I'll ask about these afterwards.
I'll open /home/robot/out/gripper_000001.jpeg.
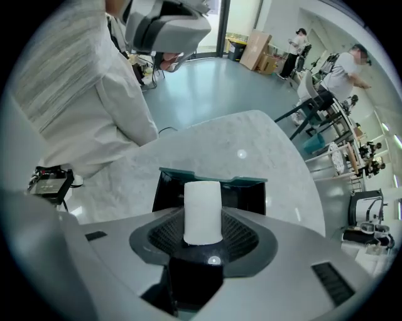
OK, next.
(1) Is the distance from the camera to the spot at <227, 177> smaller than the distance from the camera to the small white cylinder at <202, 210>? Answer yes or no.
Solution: no
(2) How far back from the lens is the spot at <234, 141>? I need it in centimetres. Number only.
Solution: 19.4
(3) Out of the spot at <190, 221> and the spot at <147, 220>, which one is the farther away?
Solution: spot at <190, 221>
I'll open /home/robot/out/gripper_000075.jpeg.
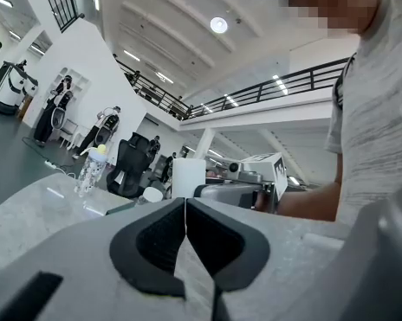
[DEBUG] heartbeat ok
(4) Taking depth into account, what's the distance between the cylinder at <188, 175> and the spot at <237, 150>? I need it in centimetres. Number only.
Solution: 506.3
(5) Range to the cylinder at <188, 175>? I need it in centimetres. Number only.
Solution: 14.6
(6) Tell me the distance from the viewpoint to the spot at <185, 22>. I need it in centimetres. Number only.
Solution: 321.9
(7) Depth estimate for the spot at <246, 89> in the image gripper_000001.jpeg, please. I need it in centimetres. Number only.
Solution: 125.6
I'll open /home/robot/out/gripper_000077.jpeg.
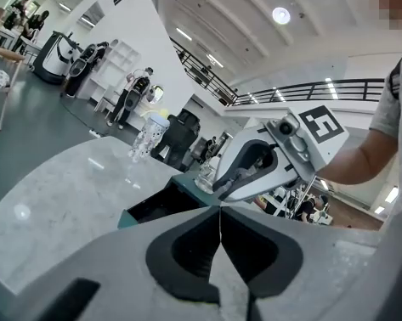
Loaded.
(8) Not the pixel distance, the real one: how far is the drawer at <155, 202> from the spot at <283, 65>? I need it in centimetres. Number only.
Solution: 520.0
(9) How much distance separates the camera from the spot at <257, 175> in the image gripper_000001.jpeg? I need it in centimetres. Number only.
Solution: 17.7
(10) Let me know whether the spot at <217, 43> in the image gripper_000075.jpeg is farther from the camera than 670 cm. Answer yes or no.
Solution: no
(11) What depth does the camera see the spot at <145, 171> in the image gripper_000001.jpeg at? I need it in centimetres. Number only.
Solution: 17.6
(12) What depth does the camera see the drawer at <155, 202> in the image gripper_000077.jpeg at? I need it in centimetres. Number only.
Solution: 28.6
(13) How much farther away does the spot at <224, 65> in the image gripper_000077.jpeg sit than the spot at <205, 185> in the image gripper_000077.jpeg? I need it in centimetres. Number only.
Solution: 486.5
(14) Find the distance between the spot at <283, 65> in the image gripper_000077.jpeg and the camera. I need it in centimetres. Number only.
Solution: 310.0
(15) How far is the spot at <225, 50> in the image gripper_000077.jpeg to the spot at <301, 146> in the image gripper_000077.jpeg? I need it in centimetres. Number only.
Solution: 703.7
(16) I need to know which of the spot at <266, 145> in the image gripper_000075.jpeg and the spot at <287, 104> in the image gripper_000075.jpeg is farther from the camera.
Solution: spot at <266, 145> in the image gripper_000075.jpeg
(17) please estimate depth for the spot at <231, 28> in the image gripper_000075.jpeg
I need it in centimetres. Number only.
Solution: 306.9
